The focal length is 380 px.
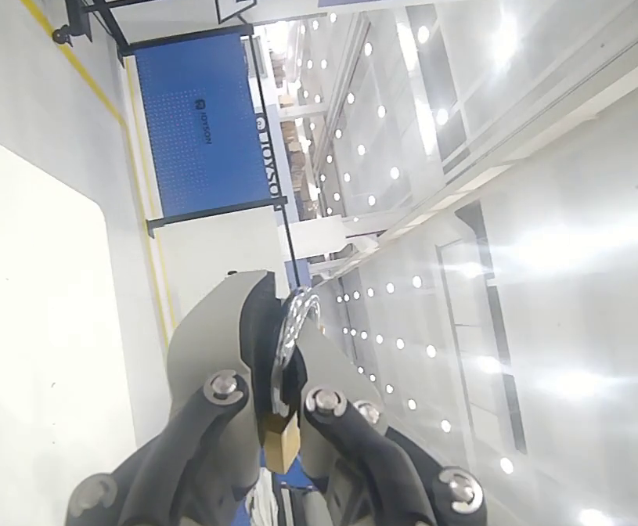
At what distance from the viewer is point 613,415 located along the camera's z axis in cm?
395.3

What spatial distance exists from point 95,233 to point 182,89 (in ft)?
9.664

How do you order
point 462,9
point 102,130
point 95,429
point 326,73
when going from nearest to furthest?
point 95,429 → point 102,130 → point 462,9 → point 326,73

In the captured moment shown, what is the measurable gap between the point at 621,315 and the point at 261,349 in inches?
193.71

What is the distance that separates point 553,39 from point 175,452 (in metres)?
4.912

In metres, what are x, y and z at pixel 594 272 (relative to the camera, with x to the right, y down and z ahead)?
(2.917, 0.105, 4.082)

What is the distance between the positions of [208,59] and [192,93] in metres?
0.313

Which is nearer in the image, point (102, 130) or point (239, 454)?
point (239, 454)

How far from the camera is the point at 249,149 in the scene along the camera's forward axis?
10.124 ft

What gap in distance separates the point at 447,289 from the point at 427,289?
38.3 centimetres

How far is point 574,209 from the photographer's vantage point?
13.934ft

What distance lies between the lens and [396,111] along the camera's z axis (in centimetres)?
539.1

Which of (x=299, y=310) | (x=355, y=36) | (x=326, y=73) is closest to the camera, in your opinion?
(x=299, y=310)

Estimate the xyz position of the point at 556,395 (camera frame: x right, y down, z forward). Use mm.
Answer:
(2839, 1576, 4423)

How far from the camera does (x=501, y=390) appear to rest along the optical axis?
5.007m

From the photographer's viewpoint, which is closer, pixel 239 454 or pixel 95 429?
pixel 239 454

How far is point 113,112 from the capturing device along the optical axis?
8.910 ft

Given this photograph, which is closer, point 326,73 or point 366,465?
point 366,465

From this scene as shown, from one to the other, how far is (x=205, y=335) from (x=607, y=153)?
4993mm

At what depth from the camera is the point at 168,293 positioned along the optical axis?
292.4cm

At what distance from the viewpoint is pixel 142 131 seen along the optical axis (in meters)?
3.037

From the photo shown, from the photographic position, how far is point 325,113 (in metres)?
6.529

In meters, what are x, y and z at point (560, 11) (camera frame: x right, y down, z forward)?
(2.246, -2.344, 3.732)
